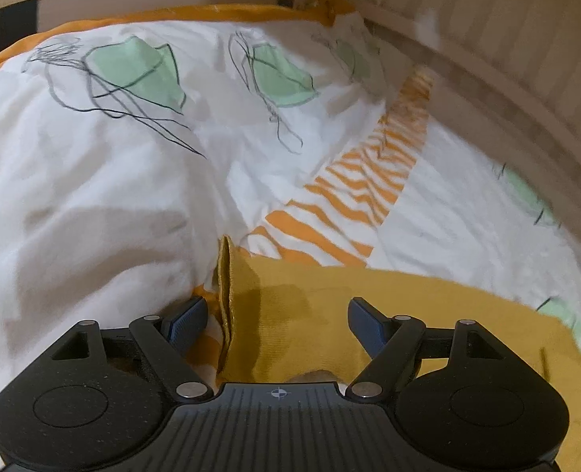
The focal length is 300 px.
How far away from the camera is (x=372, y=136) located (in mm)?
422

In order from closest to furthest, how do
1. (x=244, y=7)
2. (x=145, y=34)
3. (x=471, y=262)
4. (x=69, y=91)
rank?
(x=69, y=91)
(x=145, y=34)
(x=471, y=262)
(x=244, y=7)

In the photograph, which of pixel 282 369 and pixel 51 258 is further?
pixel 282 369

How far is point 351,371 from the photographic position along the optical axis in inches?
6.60

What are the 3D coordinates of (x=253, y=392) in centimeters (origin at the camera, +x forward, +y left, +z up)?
(6.0, 0.8, -3.6)

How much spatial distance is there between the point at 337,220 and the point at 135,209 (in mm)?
188

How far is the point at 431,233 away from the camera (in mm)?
309

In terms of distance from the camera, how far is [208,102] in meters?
0.266

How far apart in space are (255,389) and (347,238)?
0.208 m

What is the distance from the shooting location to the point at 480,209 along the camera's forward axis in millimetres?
407

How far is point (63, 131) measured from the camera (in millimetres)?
116

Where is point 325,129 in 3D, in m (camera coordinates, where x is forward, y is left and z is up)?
(0.387, -0.049, 0.146)

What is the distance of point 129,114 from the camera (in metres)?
0.143

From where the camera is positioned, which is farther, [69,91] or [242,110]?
[242,110]

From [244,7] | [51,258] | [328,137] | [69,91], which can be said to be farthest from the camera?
[244,7]

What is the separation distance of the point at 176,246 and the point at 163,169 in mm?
42

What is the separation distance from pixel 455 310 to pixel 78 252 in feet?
0.902

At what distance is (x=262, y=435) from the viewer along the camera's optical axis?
0.047 metres

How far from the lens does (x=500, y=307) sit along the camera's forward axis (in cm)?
25.7

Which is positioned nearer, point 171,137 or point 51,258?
point 51,258

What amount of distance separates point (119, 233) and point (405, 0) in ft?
3.684

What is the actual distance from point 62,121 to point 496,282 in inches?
17.01

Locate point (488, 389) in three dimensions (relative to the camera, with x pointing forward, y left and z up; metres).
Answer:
(0.053, -0.049, -0.037)
